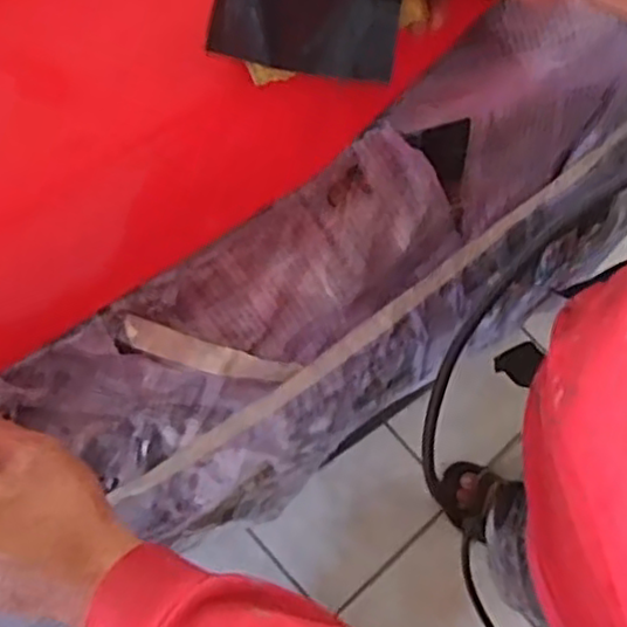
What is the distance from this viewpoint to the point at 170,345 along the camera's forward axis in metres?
0.527

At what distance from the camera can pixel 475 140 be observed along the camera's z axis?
0.539 metres

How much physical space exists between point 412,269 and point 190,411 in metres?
0.185

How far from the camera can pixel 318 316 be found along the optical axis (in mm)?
554

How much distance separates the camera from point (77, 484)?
1.425ft

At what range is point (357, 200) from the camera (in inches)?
20.84

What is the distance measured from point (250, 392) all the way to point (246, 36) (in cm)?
24.5

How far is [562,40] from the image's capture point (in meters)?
0.514

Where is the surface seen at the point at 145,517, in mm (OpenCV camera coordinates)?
(-116, 144, 597)

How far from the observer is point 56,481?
43.2 centimetres

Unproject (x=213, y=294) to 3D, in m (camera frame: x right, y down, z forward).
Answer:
(-0.061, -0.014, 0.520)

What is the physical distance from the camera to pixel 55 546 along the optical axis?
0.418 metres

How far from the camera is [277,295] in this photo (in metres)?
0.539

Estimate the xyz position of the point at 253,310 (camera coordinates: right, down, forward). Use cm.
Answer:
(-3.7, -0.4, 53.9)
